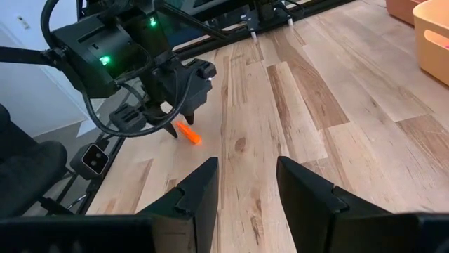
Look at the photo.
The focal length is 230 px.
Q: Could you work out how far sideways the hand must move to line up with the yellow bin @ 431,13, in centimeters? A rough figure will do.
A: right 27 cm
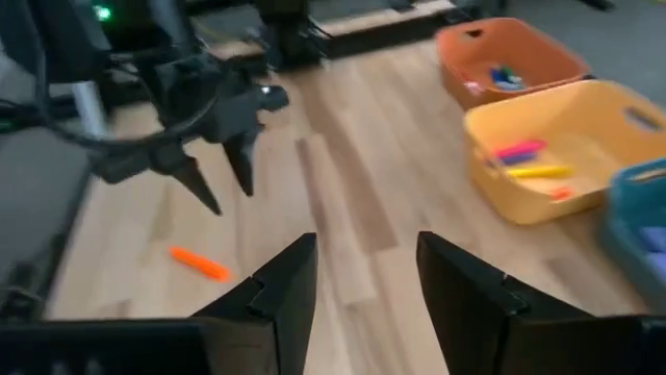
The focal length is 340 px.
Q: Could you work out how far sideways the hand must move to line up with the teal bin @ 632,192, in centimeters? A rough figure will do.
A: right 30 cm
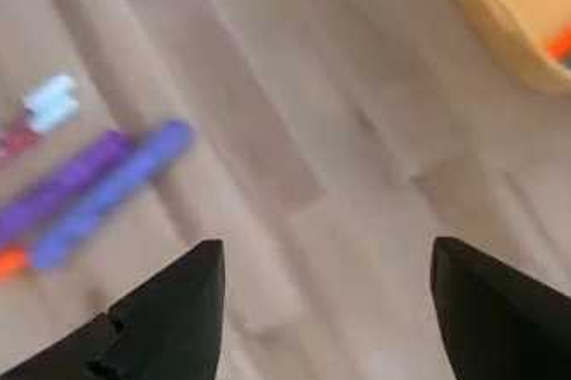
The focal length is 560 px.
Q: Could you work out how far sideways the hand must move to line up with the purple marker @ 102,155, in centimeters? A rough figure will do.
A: left 12 cm
